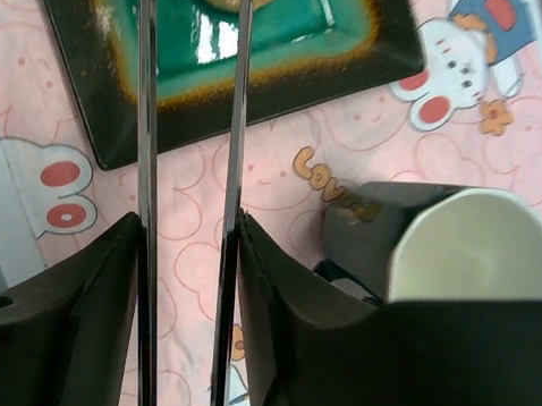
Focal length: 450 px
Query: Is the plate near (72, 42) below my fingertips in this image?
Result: No.
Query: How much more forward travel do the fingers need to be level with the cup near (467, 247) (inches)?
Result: The cup near (467, 247) is 0.8 inches ahead.
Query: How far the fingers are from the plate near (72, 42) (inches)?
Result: 5.9 inches.
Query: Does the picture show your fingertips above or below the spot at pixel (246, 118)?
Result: In the picture, the fingertips are below the spot at pixel (246, 118).
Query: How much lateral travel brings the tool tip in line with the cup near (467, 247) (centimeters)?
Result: 12.3 centimeters to the right, approximately.
